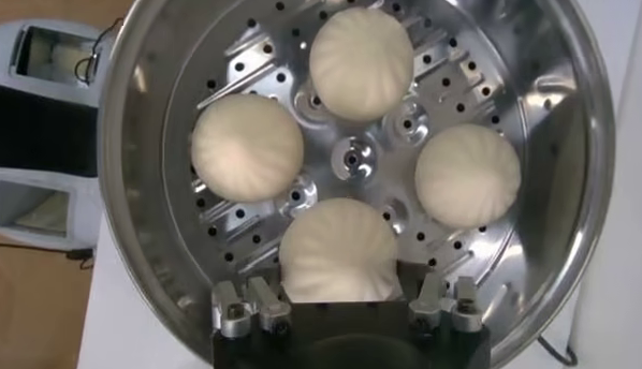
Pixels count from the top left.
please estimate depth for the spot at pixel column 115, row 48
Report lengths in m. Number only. 0.193
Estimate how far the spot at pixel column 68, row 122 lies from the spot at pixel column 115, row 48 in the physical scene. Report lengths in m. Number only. 0.771
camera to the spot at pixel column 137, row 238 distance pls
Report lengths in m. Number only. 0.201
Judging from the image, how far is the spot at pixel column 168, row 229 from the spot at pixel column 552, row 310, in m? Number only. 0.256
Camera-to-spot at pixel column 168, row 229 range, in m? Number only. 0.252
